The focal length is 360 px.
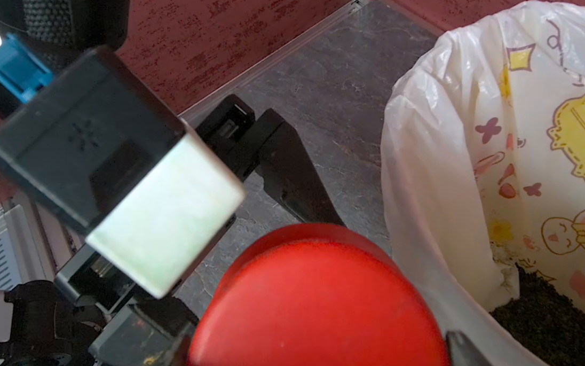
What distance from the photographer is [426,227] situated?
0.642 ft

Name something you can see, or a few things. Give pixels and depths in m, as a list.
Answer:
- white bag (446, 172): 0.243 m

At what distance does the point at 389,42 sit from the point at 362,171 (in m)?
0.282

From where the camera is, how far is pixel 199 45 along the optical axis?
661 mm

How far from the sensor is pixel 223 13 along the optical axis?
0.648 m

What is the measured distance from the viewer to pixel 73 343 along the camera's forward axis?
0.415 m

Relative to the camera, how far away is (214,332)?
3.27 inches

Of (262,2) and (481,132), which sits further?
(262,2)

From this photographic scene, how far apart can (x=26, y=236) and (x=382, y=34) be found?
70.5cm

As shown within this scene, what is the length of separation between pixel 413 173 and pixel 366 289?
159mm

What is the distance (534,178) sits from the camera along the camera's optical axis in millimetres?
317

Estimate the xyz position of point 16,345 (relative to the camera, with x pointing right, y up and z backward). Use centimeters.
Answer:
(-25.6, -14.0, -36.5)

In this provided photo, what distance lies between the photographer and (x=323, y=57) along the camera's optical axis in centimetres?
69.1

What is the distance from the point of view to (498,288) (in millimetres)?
365

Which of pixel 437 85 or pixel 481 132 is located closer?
pixel 437 85

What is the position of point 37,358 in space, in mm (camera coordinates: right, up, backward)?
(-247, -158, -381)

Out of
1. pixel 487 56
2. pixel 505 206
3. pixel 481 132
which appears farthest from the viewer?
pixel 505 206

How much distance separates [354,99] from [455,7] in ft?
0.854
